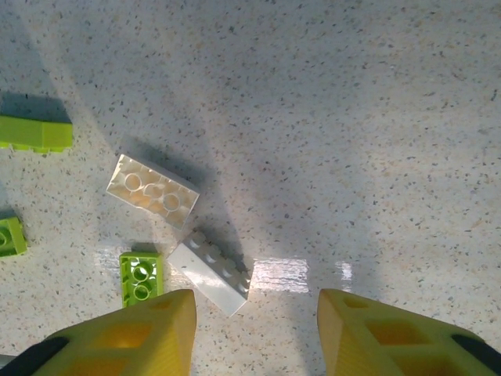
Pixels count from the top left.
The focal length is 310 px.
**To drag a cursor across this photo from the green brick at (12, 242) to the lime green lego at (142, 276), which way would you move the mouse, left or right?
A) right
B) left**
A)

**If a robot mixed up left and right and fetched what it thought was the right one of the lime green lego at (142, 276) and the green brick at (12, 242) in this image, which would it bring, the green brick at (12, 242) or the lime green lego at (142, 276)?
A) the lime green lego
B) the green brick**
B)

